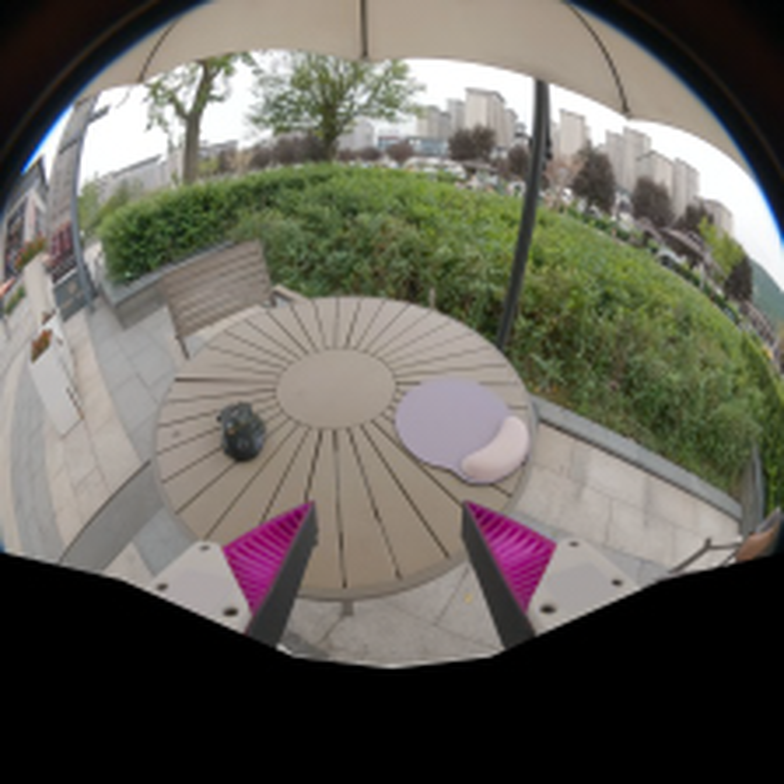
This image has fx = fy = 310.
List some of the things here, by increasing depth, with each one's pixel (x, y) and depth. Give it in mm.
purple mouse pad: [442, 421]; 560 mm
wooden bench: [225, 281]; 1105 mm

